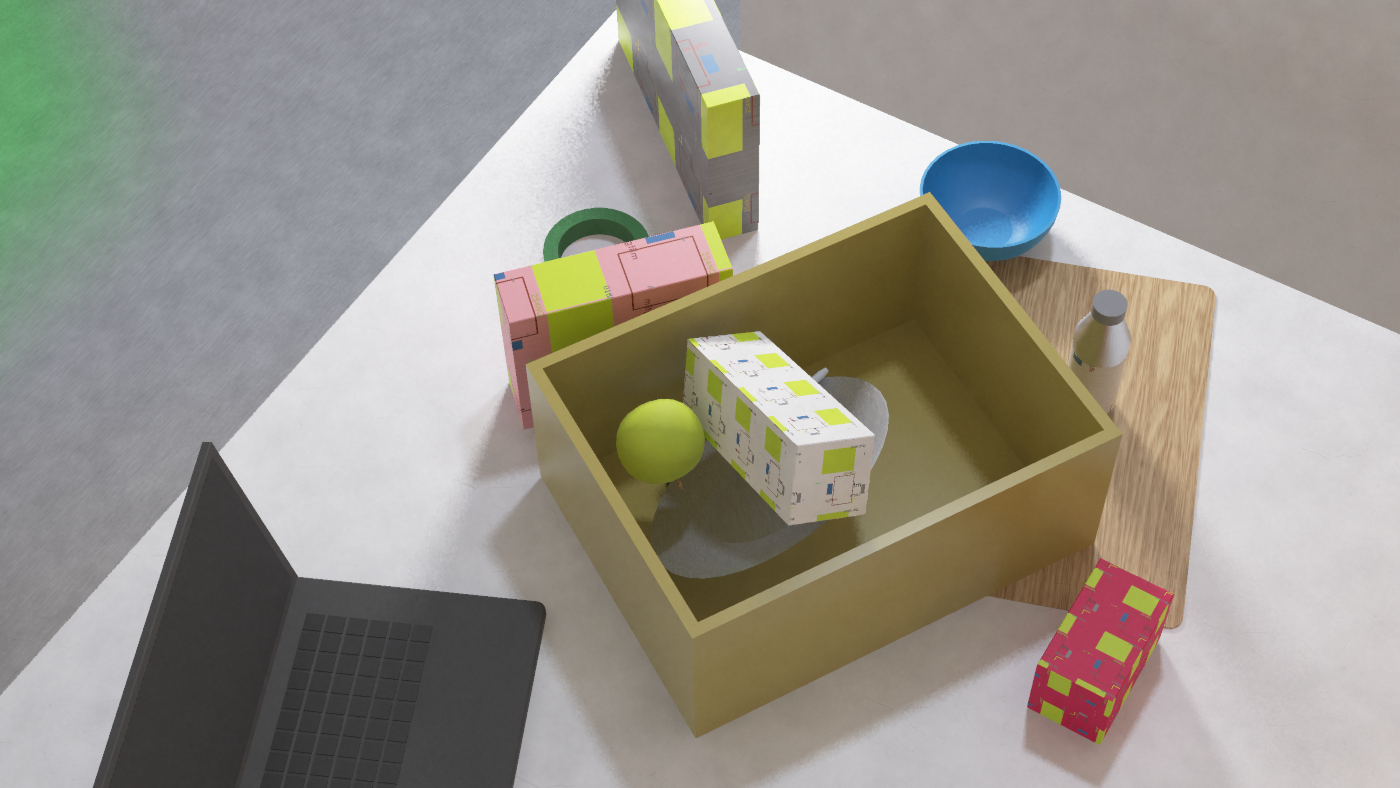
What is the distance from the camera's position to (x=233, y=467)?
1.947 metres

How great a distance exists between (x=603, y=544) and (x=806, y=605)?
202 millimetres

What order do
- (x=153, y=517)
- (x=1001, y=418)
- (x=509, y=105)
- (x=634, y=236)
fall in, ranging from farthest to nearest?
(x=509, y=105) → (x=153, y=517) → (x=634, y=236) → (x=1001, y=418)

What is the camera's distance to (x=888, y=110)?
8.544ft

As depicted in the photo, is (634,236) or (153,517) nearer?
(634,236)

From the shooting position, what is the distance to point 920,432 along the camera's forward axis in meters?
1.953

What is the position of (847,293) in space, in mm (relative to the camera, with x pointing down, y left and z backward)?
(-92, -134, -1939)

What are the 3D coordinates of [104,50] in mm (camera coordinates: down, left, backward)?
(-577, 1001, -3577)

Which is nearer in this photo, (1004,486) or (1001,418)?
(1004,486)

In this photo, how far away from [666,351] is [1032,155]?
0.457 m

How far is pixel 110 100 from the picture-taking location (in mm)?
3509

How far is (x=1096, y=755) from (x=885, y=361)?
43.4cm

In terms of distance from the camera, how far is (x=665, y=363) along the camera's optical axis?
1.878m

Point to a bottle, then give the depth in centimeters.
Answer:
(1102, 348), 186.7 centimeters

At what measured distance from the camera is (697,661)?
5.489 ft

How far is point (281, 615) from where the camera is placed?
1.830 meters

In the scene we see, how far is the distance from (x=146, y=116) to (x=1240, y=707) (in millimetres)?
2291

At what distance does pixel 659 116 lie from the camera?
2.161m
